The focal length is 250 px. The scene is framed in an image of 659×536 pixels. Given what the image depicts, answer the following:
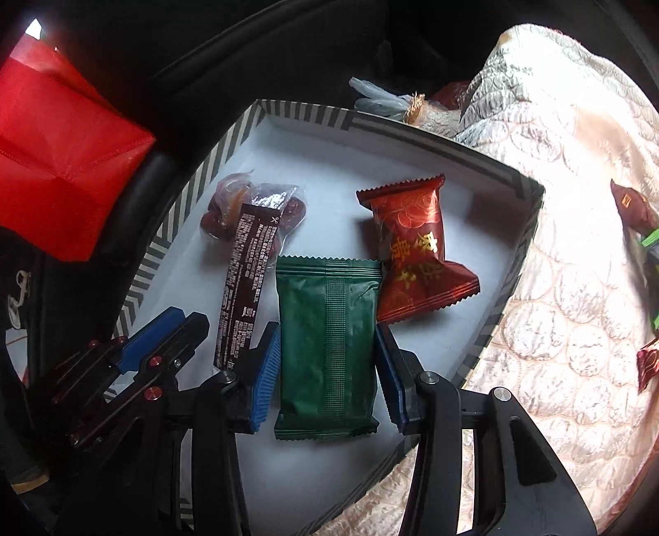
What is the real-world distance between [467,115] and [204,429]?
0.292 m

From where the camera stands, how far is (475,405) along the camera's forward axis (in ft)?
0.218

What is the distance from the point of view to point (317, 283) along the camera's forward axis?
0.389ft

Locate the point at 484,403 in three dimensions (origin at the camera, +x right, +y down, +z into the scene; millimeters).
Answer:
(55, 47, 67)

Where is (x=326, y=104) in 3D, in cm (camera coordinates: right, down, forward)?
(0.1, -23.1, 30.3)

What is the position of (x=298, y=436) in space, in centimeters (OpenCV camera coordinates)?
(-1.4, 8.3, 10.6)

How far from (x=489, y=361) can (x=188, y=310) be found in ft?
0.705

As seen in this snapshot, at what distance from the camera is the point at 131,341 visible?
11.1cm

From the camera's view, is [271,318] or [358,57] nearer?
[271,318]

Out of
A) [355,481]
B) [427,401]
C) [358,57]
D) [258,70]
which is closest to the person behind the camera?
[427,401]

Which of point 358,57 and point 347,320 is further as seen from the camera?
point 358,57

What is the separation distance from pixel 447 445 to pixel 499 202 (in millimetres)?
130

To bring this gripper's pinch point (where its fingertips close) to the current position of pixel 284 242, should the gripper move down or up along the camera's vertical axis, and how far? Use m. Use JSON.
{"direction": "up", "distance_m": 0.054}

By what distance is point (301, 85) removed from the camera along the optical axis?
24.2cm

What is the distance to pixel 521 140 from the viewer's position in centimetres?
13.1

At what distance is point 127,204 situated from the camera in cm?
19.3

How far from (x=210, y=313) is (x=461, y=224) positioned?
182 mm

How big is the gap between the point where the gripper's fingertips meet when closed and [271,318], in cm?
4.4

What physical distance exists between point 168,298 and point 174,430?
0.551 feet

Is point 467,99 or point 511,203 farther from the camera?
point 467,99

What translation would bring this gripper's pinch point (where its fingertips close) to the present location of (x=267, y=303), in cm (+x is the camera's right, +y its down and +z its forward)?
(-3.8, -1.5, 2.9)

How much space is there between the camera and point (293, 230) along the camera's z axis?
0.552 ft

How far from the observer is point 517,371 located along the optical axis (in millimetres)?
96

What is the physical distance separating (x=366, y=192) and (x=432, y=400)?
11.3 cm

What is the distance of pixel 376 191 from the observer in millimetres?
137

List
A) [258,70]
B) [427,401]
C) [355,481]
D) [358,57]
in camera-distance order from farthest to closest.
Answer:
[358,57] > [258,70] > [355,481] > [427,401]

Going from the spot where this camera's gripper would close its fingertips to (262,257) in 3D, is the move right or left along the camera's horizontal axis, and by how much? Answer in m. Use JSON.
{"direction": "left", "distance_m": 0.035}
